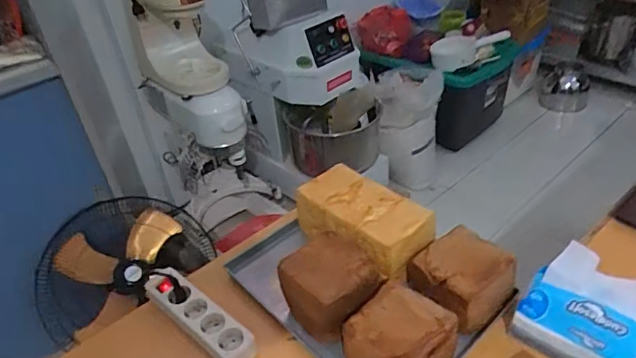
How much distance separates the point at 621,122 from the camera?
91.81 inches

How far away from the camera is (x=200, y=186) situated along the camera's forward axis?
168.4cm

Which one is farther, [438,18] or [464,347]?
[438,18]

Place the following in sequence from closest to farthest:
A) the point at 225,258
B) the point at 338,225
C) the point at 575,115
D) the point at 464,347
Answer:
the point at 464,347
the point at 338,225
the point at 225,258
the point at 575,115

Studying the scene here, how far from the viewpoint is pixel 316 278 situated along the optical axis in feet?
2.394

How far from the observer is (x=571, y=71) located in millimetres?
2482

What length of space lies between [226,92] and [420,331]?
0.958 meters

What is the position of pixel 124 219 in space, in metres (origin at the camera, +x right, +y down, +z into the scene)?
(-0.558, 0.117, 1.412)

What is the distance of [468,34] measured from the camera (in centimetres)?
221.5

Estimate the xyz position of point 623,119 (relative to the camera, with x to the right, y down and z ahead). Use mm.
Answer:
(1459, -284, 2339)

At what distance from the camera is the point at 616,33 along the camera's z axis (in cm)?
236.9

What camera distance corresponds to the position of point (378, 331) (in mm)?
639

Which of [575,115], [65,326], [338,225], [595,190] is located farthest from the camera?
[575,115]

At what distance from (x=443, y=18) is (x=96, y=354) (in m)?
2.044

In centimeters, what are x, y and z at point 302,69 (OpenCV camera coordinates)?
(-5.1, -36.0, 161.4)

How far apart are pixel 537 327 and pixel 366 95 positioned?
113.0cm

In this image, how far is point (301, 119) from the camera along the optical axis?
177.3 centimetres

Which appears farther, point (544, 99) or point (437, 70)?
point (544, 99)

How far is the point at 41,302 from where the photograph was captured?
1.312 meters

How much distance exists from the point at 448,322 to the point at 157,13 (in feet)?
3.515

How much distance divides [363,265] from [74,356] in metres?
0.485

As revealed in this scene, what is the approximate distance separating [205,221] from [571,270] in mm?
1403

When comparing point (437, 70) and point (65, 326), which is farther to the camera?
point (437, 70)
